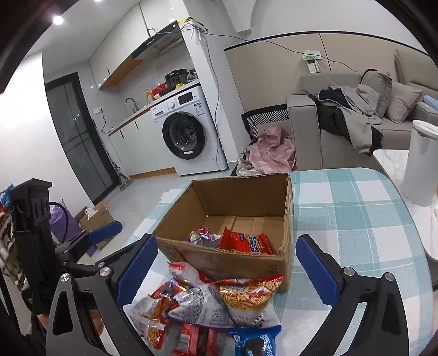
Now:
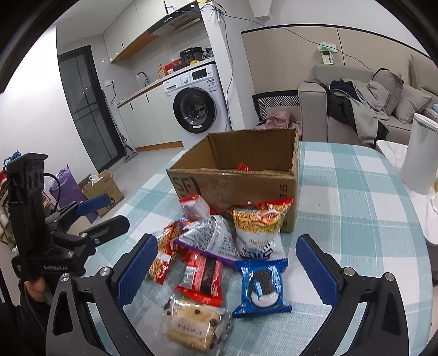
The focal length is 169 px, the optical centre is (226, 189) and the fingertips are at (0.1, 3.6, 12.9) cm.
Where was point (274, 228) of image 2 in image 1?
[264, 306]
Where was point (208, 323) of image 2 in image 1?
out of view
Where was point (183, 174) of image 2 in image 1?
[165, 243]
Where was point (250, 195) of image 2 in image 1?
[238, 269]
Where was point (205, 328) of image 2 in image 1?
out of view
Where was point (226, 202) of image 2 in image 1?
[214, 270]
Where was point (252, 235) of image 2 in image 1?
[241, 312]
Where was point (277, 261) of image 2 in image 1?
[270, 328]
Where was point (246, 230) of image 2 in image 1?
[234, 308]
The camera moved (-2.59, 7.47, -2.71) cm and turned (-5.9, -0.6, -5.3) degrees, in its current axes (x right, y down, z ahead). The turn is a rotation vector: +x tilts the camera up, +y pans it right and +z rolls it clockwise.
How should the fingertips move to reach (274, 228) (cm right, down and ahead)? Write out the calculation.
In image 1: (264, 306)
Lens distortion: too large to triangulate
Depth ≈ 20.0 cm
Right of the camera ≈ 6.0 cm
Down from the camera ≈ 4.9 cm
Offset = (right, down, depth) - fingertips = (6.0, 4.9, 20.0) - (0.1, 3.6, 12.9) = (5.9, 1.3, 7.1) cm
Between the fingers? no
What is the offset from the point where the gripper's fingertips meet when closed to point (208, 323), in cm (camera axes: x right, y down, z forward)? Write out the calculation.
In image 1: out of view, so can't triangulate
Depth ≈ 15.6 cm
Right of the camera ≈ -2.2 cm
Down from the camera ≈ 16.3 cm
Offset = (right, down, depth) - fingertips = (-2.2, 16.3, 15.6) - (0.1, 3.6, 12.9) = (-2.3, 12.7, 2.7) cm
Between the fingers? no
